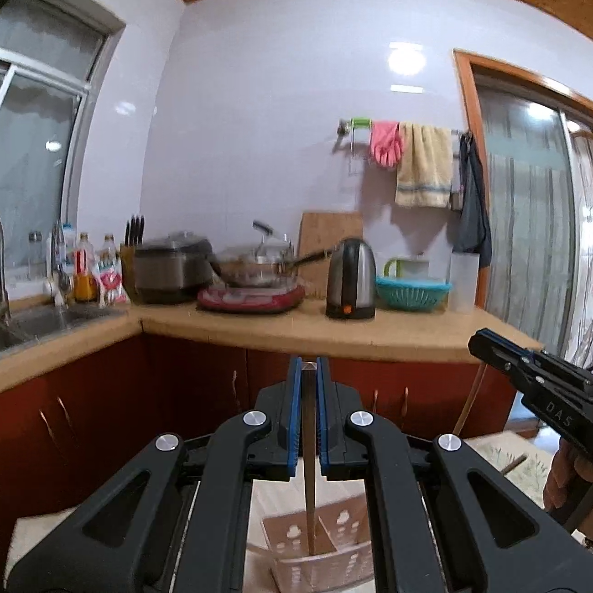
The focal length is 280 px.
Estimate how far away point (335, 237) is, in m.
1.117
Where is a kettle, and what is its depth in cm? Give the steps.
Pixel: (350, 283)
Opposite edges: (350, 318), (352, 238)
Span in the image = √((352 − 350)² + (318 − 238)²) = 80 px
Actual span ≈ 21.9 cm
Distance = focal length × actual span ÷ span in the image = 280 × 21.9 ÷ 80 = 76.7 cm
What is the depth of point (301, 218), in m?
1.171
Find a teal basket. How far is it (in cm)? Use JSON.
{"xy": [408, 295], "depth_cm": 86.5}
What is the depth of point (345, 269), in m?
0.743
